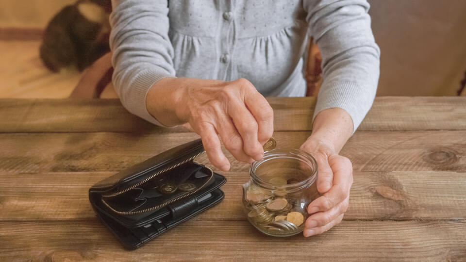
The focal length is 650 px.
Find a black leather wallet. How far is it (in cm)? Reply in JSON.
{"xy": [156, 194], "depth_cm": 84.5}
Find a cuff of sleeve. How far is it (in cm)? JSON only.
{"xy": [345, 100], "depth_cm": 104.6}
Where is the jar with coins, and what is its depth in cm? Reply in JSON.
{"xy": [280, 191], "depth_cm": 81.4}
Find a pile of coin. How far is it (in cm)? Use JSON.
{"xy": [273, 209], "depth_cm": 81.7}
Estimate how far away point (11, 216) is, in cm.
88.5
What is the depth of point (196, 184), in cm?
87.2
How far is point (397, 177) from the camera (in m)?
0.94
